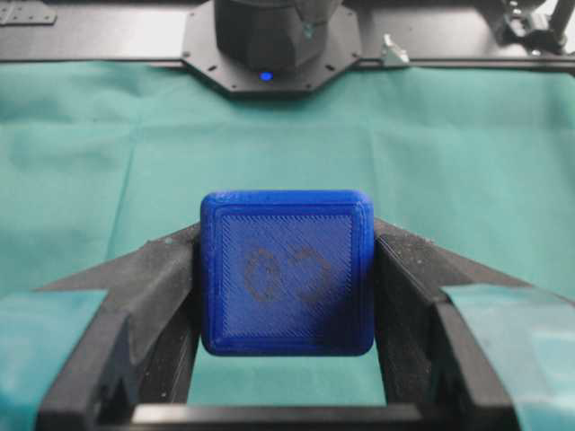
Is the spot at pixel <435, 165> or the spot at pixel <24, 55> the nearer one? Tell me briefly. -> The spot at pixel <435, 165> is closer to the camera.
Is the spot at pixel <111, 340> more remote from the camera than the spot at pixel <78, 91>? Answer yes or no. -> no
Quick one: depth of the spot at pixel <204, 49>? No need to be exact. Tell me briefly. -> About 61 centimeters from the camera.
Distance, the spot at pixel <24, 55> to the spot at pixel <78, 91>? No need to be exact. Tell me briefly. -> That's roughly 11 centimeters.
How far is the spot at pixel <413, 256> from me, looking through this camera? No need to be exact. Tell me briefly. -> Depth: 13 centimeters.
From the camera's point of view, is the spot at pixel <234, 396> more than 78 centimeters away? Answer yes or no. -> no
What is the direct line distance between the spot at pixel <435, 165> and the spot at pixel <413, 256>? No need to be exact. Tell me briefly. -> It's about 44 centimeters.
